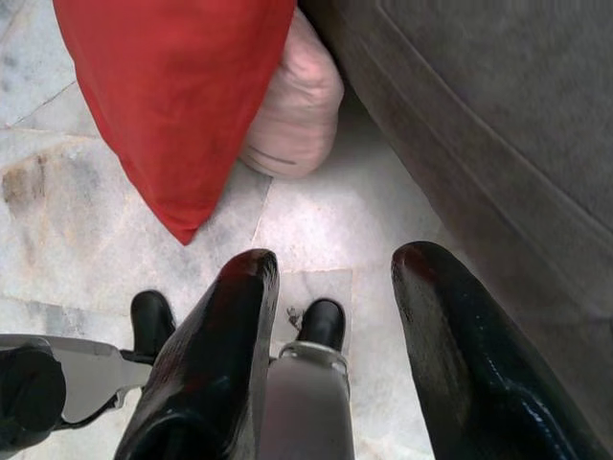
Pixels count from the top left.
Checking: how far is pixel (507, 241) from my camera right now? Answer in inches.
11.3 inches, roughly.
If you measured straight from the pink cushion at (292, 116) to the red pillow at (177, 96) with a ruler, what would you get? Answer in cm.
About 12.2 centimetres apart.
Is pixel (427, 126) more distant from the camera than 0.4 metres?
No
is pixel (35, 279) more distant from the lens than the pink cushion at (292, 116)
Yes
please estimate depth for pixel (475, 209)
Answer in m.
It's roughly 0.302 metres from the lens.
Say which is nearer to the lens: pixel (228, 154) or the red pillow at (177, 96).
The red pillow at (177, 96) is the nearer one.
